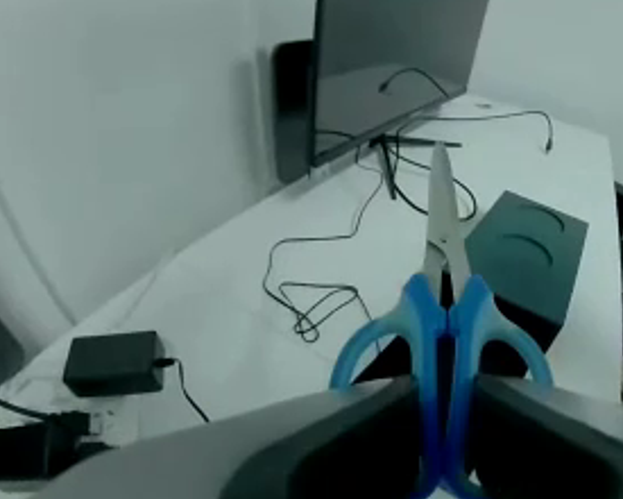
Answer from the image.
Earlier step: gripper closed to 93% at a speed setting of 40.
I'd like the distance from the camera to the dark teal box at (x=531, y=259).
Answer:
0.362 meters
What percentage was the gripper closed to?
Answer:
The gripper was closed to 93%.
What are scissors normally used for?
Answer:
Scissors are used for cutting things such as paper or tape.
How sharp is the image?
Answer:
Slightly blurry and low resolution
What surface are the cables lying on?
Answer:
A white tabletop
Please tell me the depth of the spot at pixel (x=490, y=71) as seen from the camera.
Answer:
1.059 meters
